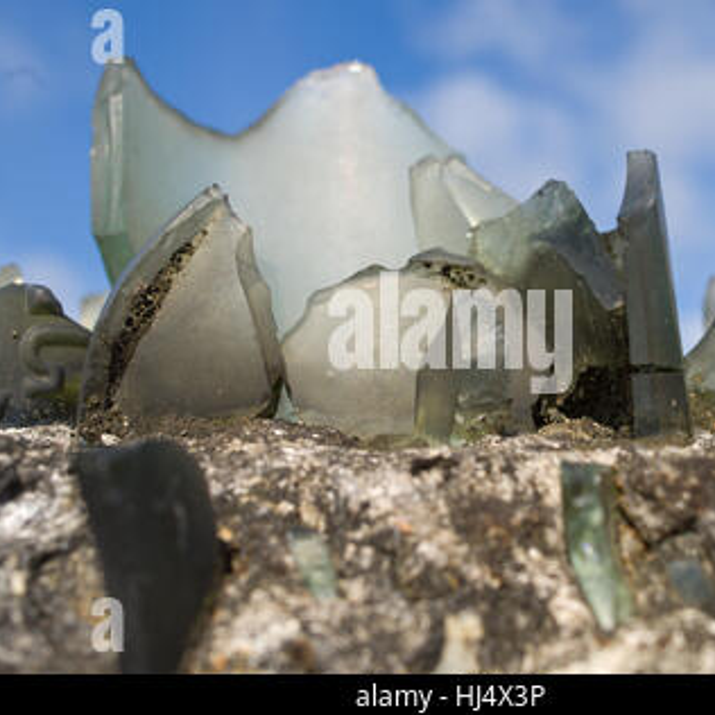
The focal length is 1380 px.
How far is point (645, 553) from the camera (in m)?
0.177
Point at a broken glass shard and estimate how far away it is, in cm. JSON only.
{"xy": [268, 175], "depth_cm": 27.6}
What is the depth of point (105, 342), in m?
0.219
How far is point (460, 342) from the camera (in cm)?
21.8
